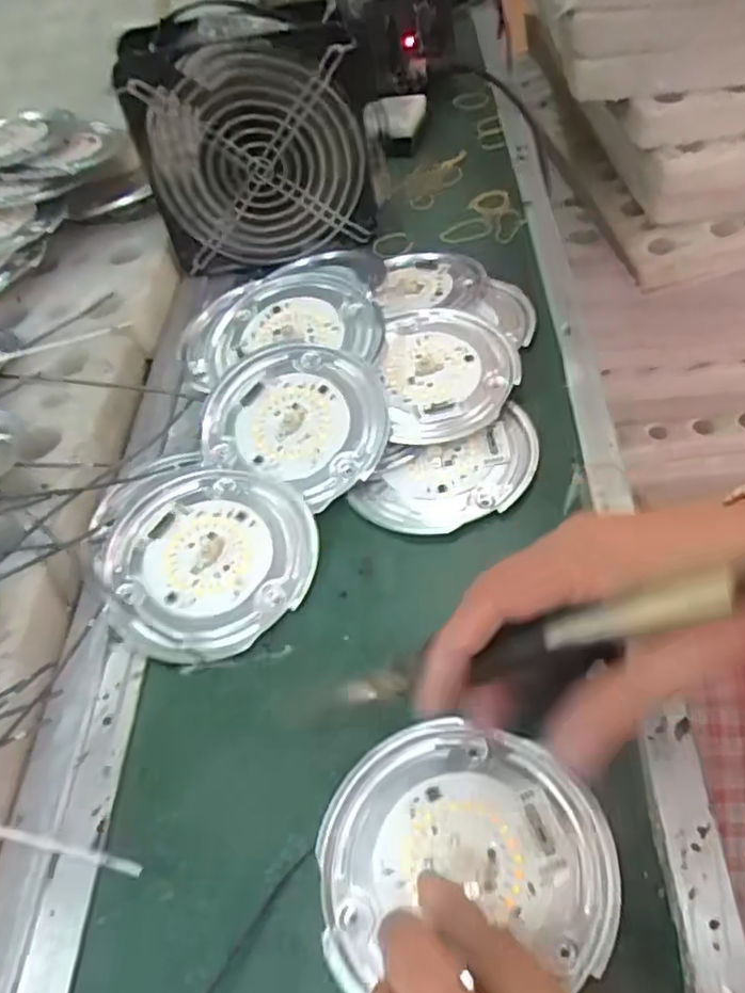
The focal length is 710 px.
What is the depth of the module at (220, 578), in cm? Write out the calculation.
Edge pixels: (93, 565), (318, 565)
Actual size ≈ 11.4 cm
Size in the image = 318 − 93 = 225 px
Distance = focal length × actual size / size in the image = 710 × 11.4 / 225 = 36.0 cm
